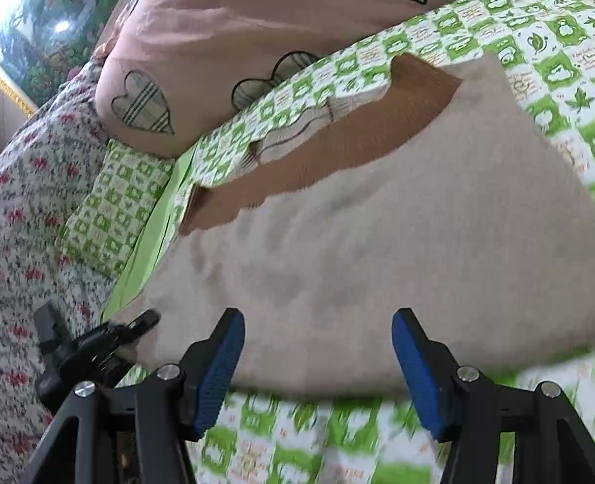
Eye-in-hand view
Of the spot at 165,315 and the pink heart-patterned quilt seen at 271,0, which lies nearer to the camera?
the spot at 165,315
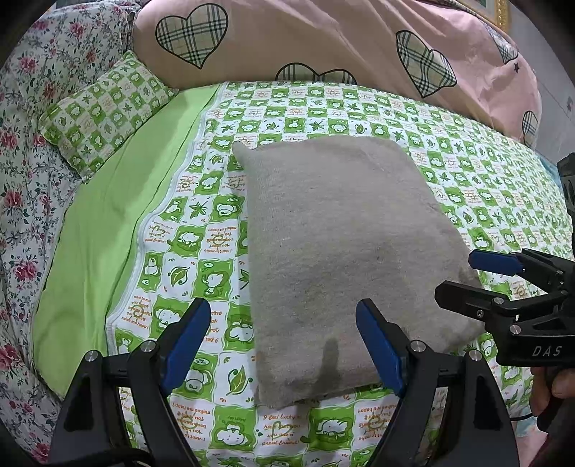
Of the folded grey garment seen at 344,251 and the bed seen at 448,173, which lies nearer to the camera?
the folded grey garment
